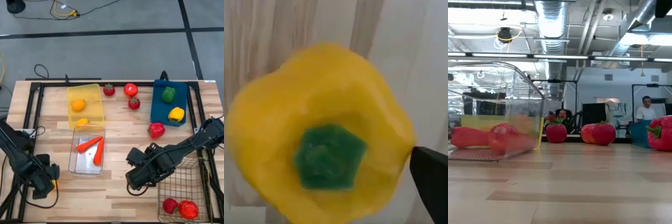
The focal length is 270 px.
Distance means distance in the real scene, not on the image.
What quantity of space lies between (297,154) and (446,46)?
13.2 centimetres

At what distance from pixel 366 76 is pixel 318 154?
3.6 cm

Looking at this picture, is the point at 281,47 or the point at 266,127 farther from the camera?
the point at 281,47

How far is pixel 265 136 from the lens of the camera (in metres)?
0.101

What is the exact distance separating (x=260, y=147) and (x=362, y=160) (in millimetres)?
43

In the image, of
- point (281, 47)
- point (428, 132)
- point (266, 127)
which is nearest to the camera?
point (266, 127)

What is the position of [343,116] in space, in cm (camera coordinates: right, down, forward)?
(0.3, 0.2, 10.8)

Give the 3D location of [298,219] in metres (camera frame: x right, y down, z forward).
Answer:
(-0.017, 0.047, 0.116)

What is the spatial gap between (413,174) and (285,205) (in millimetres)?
54

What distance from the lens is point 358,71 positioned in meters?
0.107

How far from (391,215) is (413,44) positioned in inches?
5.35

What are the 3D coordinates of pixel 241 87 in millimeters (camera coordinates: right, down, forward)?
(-59, -15, 160)

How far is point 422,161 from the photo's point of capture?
10.6 centimetres

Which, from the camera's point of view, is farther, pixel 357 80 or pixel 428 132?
pixel 428 132

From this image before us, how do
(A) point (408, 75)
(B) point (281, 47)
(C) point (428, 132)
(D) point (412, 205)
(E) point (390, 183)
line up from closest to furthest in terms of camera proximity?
1. (E) point (390, 183)
2. (B) point (281, 47)
3. (A) point (408, 75)
4. (C) point (428, 132)
5. (D) point (412, 205)

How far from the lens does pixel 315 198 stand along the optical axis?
4.60 inches

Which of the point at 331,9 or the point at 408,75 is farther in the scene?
the point at 408,75

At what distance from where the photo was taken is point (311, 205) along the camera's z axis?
0.117 m

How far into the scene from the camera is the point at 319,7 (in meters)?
0.158

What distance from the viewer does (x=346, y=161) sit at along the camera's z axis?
11.2cm

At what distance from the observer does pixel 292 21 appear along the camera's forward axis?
0.156 metres

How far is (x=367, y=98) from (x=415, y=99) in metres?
0.099

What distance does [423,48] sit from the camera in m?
0.185
